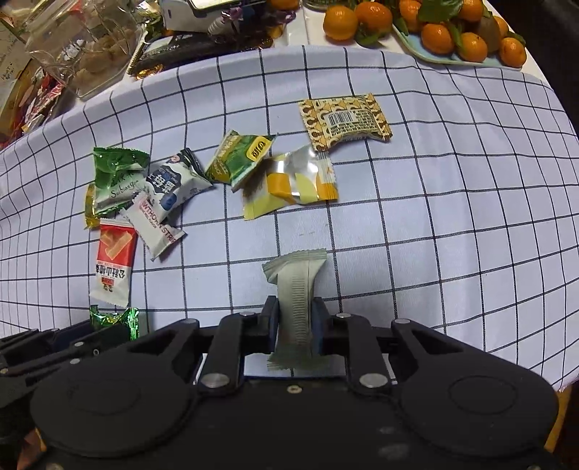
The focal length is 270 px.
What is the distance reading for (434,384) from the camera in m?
0.050

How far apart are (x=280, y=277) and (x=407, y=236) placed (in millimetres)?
113

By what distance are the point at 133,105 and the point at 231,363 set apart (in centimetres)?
28.2

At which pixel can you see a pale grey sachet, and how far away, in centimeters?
(295, 300), 14.1 centimeters

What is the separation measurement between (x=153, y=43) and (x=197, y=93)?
136mm

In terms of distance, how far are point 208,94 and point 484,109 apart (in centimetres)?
29.2

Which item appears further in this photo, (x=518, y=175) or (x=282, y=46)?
(x=282, y=46)

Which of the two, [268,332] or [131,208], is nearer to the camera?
[268,332]

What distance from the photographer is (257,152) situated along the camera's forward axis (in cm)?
19.1

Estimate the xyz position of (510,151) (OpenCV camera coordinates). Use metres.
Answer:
(0.223, -0.089, 0.203)

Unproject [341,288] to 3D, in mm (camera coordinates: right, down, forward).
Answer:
(34, 39, 198)

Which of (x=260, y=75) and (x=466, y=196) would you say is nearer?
(x=466, y=196)

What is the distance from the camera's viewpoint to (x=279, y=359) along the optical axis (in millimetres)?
138

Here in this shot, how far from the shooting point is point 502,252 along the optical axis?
0.618ft

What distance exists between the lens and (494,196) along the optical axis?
198 millimetres

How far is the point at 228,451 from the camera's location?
0.035 meters

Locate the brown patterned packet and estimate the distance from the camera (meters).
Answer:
(344, 121), 0.200 meters

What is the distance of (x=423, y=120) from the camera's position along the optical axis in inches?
8.50

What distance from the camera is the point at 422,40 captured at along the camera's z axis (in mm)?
225
